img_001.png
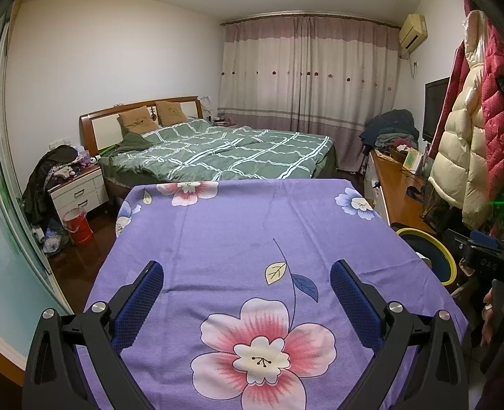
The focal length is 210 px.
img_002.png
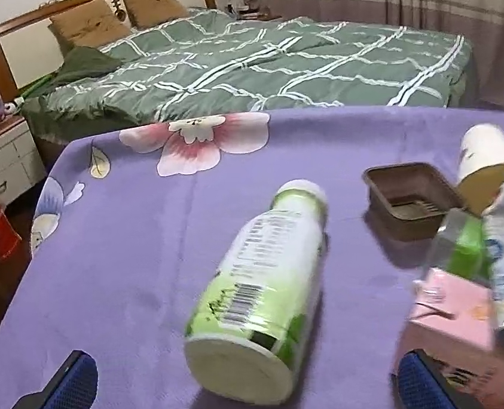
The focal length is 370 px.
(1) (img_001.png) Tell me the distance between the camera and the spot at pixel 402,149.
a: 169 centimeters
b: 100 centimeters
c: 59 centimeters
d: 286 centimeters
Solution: a
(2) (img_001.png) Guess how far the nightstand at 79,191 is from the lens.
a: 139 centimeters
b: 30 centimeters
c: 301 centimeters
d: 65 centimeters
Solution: a
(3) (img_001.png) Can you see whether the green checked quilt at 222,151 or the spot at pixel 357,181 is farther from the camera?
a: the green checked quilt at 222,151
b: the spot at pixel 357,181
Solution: b
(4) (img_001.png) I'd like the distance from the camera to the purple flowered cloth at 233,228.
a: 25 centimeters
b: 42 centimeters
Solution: b
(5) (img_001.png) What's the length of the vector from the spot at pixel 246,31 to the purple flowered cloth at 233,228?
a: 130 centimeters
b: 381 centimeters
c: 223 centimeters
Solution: b
